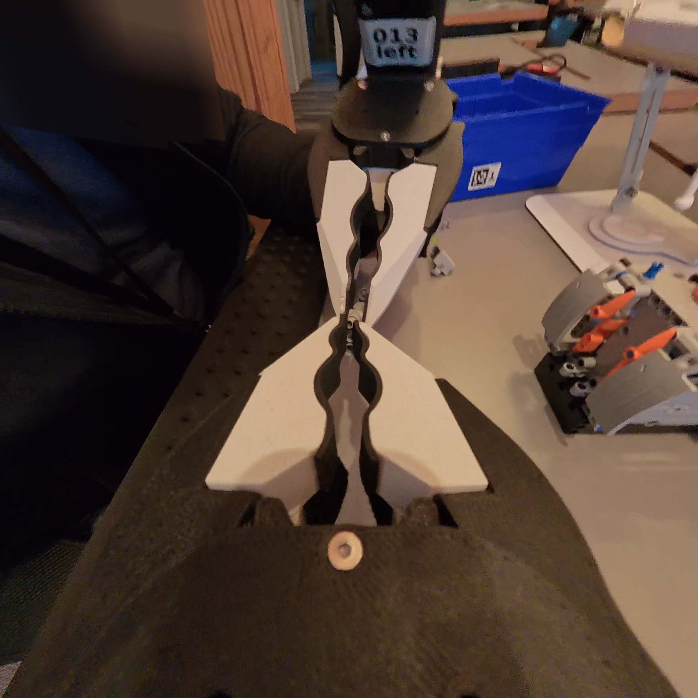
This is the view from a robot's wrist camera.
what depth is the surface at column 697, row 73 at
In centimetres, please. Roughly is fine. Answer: About 24 centimetres.
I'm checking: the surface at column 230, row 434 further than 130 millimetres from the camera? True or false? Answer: False.
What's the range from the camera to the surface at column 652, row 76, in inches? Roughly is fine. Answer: About 11 inches.
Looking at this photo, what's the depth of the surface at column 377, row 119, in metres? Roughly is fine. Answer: About 0.18 metres.
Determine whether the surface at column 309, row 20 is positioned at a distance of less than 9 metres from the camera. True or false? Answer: True.
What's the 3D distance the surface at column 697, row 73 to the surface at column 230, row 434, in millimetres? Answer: About 428 millimetres.
